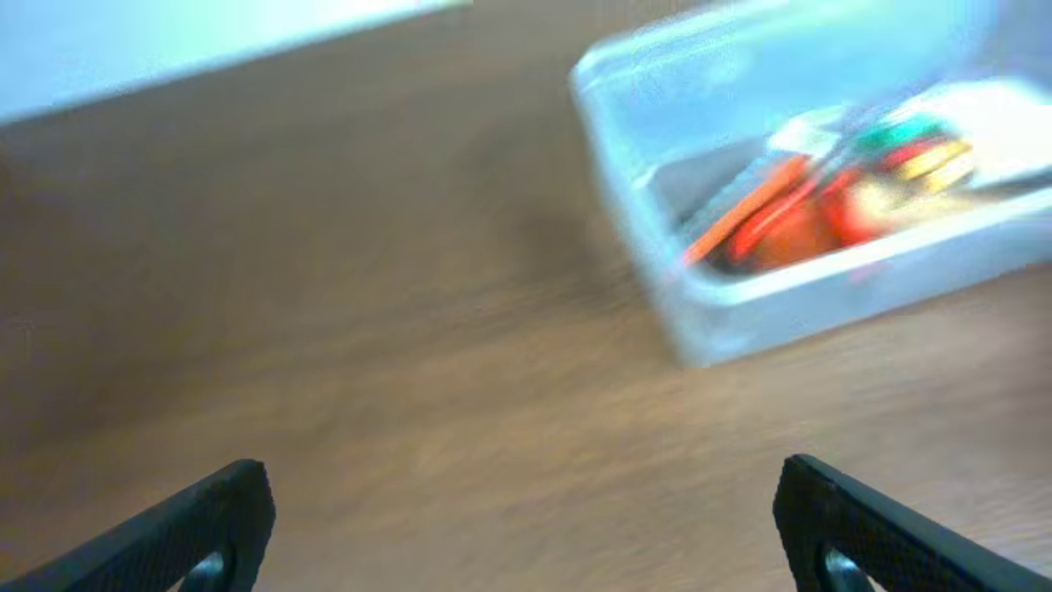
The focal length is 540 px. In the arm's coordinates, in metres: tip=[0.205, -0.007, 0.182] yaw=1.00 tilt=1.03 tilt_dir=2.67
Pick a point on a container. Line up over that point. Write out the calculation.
Container: pixel (659, 247)
Where the gripper would land: (593, 580)
Gap right in the image ≈ 0.045 m
Gap up in the image ≈ 0.137 m
Image right, in the arm's axes = (cos(yaw), sin(yaw)) = (cos(1.00), sin(1.00)) = (0.540, 0.841)
Image up, in the arm's axes = (-sin(yaw), cos(yaw)) = (-0.841, 0.540)
Move = gap right × image right + gap up × image up = 0.045 × (0.540, 0.841) + 0.137 × (-0.841, 0.540) = (-0.091, 0.112) m
Target = tip + move = (0.205, -0.007) + (-0.091, 0.112) = (0.114, 0.105) m
Distance to move = √((-0.091)² + 0.112²) = 0.144 m
Lined up to begin with (within 0.02 m)? 0.144 ≥ 0.02, so no
